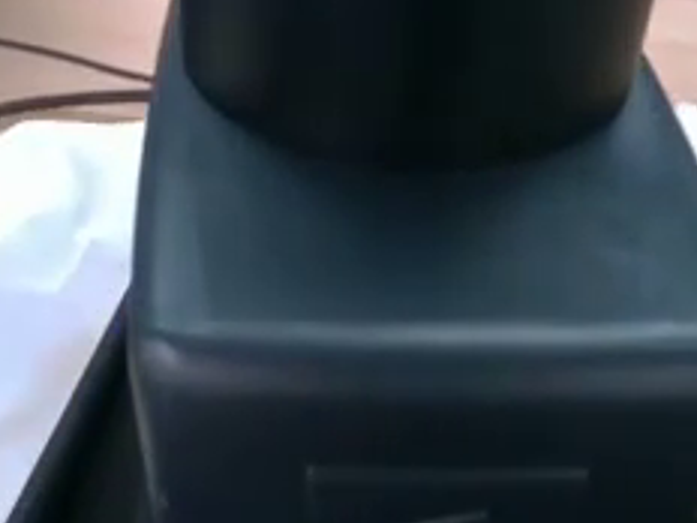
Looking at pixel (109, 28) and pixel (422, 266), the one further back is pixel (109, 28).
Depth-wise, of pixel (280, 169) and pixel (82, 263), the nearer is pixel (280, 169).
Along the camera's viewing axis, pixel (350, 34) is 5.8 cm out.
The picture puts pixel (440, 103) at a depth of 6.0 cm.
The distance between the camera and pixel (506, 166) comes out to 6.4 cm.
